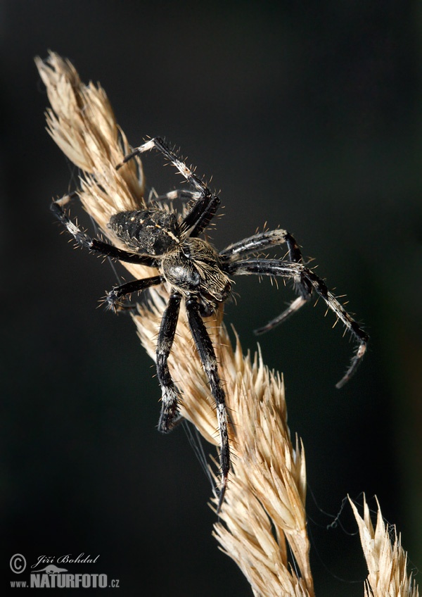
[INFO] the spider camera range (cm): 4
